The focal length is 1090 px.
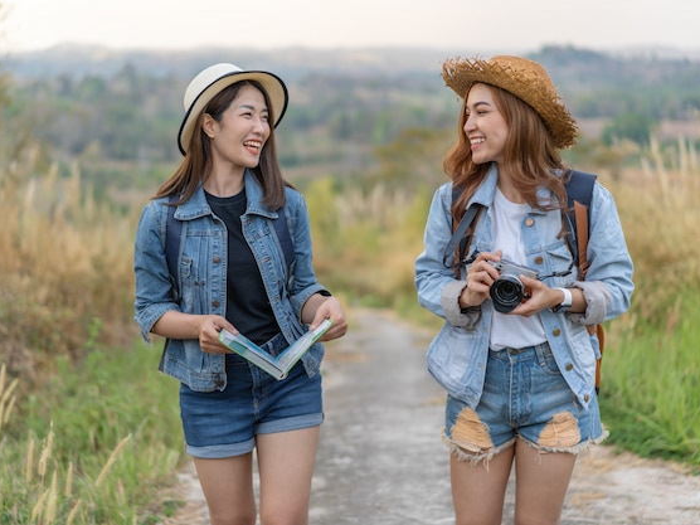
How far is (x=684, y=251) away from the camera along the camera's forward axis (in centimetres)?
781

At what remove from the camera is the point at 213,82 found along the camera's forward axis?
3422 millimetres

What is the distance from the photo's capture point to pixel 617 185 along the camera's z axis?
31.3 feet

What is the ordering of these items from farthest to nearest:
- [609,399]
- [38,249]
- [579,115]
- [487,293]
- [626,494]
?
[579,115], [38,249], [609,399], [626,494], [487,293]

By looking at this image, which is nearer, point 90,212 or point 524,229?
point 524,229

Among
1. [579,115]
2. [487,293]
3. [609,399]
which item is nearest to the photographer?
[487,293]

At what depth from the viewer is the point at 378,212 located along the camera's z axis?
29296 mm

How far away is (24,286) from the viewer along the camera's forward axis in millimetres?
7655

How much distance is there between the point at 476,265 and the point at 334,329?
53 cm

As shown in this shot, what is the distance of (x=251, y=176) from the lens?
141 inches

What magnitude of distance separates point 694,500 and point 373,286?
17849 mm

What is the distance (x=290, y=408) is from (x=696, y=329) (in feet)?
13.2

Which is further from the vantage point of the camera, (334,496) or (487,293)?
(334,496)

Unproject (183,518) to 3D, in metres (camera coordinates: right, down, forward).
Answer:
(-0.77, 1.17, 5.00)

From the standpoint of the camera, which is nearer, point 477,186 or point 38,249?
point 477,186

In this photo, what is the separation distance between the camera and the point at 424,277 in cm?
332

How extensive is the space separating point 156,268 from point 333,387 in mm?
5892

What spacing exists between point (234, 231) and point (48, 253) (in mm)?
5291

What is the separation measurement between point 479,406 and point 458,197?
631mm

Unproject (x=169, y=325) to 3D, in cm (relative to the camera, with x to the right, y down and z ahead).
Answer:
(-56, 20, 339)

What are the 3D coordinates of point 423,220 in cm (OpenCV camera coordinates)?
(153, -86, 2256)

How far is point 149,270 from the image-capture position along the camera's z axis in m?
3.45

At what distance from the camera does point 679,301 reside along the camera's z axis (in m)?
6.86
